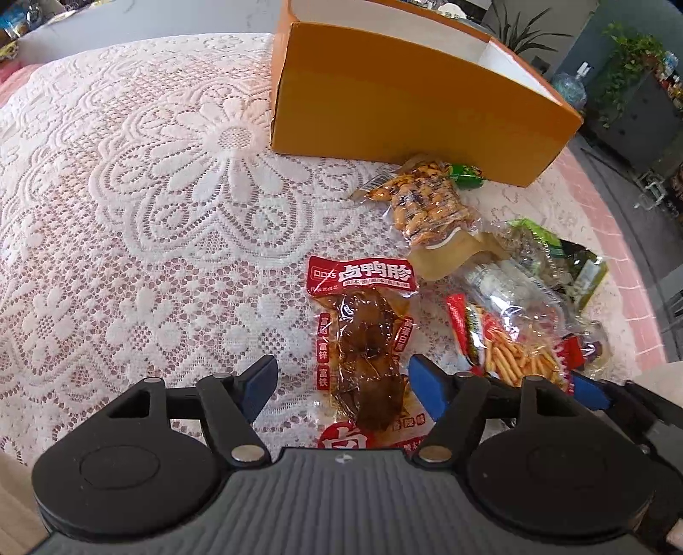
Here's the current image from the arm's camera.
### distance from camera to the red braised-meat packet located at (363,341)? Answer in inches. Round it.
7 inches

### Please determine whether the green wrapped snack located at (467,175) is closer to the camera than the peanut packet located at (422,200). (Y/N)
N

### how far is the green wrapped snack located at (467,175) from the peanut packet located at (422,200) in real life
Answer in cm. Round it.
8 centimetres

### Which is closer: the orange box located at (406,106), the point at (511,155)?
The orange box located at (406,106)

